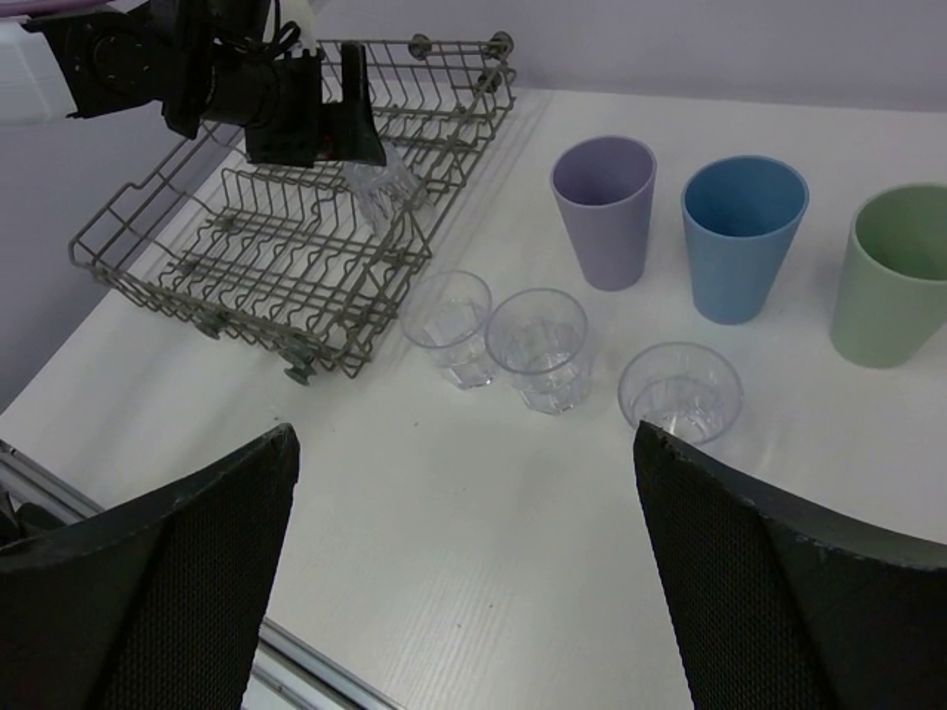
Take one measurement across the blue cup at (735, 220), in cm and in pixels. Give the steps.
Physical size ~ 13.4 cm
Endpoints: (697, 307), (763, 157)
Apparent size = sqrt((763 - 697)**2 + (307 - 157)**2) = 164 px
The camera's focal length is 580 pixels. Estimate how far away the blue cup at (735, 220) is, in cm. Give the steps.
Distance = focal length * physical size / apparent size = 580 * 13.4 / 164 = 47.4 cm
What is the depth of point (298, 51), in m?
0.502
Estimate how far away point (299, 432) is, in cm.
58.0
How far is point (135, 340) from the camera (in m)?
0.724
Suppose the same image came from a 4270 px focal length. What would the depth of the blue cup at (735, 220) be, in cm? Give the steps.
Distance = focal length * physical size / apparent size = 4270 * 13.4 / 164 = 348.9 cm
